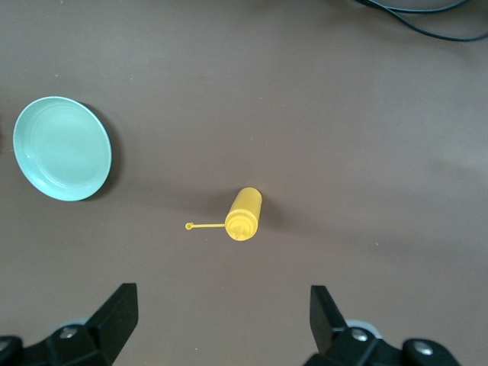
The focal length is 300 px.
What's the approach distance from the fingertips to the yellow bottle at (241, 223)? approx. 9.8 inches
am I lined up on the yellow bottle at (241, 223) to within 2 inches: yes
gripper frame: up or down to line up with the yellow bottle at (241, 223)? down
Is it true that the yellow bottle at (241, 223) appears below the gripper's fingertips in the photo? no
